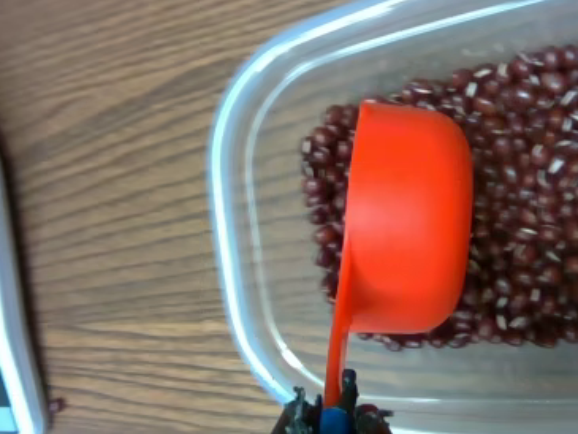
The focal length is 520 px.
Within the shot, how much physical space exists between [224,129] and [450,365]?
0.12m

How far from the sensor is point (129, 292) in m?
0.27

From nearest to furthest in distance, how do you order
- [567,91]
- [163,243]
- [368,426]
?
1. [368,426]
2. [567,91]
3. [163,243]

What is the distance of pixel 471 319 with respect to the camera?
0.17m

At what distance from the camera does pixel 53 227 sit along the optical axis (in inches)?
11.64

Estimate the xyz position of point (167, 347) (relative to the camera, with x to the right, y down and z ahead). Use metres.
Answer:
(-0.060, 0.066, 0.262)

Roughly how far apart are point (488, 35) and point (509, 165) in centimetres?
5.5

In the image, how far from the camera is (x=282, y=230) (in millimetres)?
229

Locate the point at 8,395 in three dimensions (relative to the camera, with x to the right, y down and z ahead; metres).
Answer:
(-0.151, 0.097, 0.291)

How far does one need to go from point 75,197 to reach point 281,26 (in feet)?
0.47

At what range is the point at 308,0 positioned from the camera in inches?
8.64

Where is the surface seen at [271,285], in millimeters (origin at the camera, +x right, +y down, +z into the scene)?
(-7, 31, 233)

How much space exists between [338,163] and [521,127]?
61 millimetres

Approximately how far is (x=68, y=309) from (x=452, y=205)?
0.24 metres

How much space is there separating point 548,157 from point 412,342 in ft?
0.25

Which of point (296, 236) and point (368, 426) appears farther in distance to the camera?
point (296, 236)

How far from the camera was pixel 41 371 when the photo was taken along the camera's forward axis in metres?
0.30

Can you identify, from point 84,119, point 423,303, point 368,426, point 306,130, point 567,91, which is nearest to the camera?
point 368,426

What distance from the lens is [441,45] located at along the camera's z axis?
193 millimetres

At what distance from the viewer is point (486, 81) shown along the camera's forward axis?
0.16m

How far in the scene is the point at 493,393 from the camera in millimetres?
188

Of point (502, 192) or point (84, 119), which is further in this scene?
point (84, 119)

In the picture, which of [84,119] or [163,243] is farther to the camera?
[84,119]
